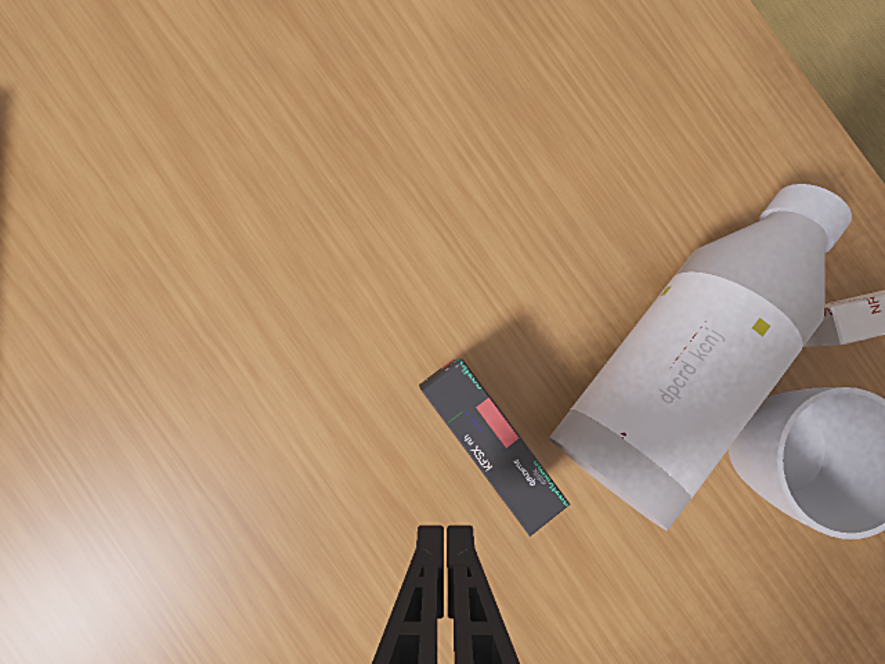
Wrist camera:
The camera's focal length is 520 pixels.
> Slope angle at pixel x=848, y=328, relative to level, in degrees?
0°
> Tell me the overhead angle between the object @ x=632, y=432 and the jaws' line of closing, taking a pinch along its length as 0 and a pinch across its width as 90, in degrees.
51°
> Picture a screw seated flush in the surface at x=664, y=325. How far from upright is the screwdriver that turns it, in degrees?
62°
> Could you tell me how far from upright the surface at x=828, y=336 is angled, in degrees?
0°
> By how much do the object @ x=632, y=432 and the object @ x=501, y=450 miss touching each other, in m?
0.01 m
